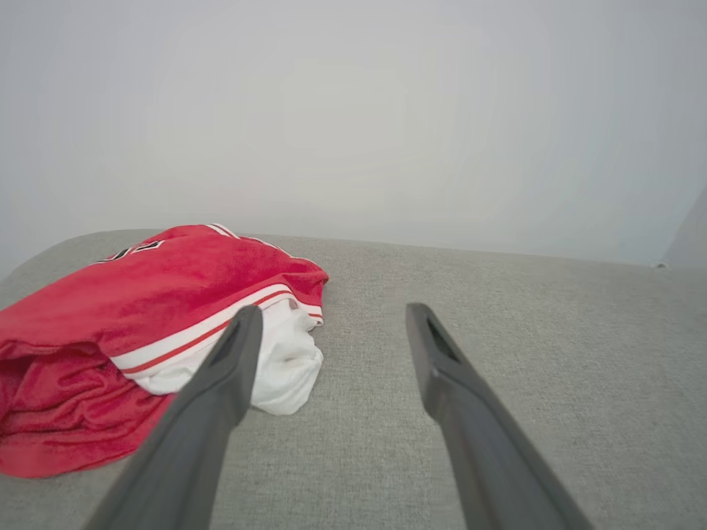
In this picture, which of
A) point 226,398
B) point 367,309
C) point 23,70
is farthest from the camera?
point 23,70

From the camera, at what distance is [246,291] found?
0.854 feet

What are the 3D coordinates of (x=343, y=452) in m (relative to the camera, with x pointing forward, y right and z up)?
(0.216, -0.006, -0.111)

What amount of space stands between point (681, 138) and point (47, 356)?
32.32 inches

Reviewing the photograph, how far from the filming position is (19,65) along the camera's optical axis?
17.87 inches

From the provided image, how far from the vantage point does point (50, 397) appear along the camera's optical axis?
0.188 m

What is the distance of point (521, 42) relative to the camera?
1.554 ft

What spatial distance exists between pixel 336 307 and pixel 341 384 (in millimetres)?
85

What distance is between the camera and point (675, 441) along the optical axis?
0.239 meters

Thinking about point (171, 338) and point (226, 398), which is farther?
point (171, 338)

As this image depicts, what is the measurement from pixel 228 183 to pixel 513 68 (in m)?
0.449

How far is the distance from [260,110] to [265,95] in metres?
0.022

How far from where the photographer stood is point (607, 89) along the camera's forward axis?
514 millimetres

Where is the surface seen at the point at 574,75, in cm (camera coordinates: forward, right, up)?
(50.1, 31.1, 26.7)

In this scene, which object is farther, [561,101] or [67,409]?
[561,101]

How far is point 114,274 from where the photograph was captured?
0.235 m

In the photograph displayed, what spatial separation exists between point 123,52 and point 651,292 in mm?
708

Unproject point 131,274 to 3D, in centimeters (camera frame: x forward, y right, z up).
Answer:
(23.5, -14.9, -0.6)

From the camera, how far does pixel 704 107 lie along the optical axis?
1.759 feet

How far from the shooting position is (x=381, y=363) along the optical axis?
272 millimetres

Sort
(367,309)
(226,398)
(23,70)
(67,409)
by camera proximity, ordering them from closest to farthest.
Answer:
(226,398), (67,409), (367,309), (23,70)

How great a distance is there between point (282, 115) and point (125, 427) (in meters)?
0.442

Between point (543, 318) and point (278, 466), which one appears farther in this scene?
point (543, 318)
